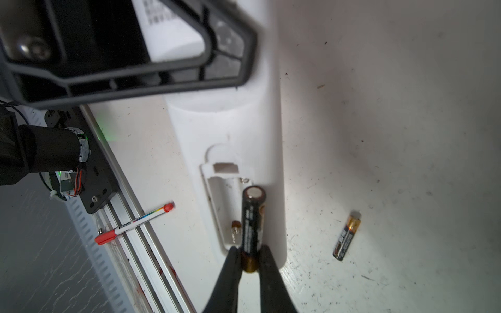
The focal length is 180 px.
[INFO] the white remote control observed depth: 3 inches
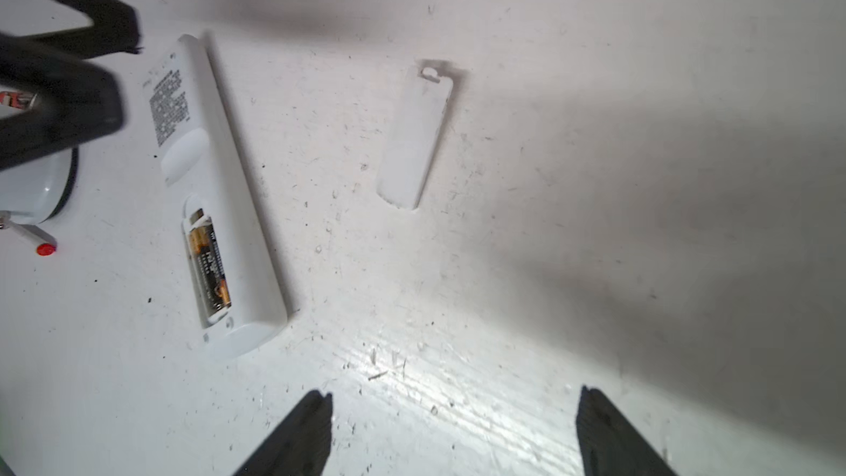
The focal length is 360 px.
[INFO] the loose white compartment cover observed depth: 7 inches
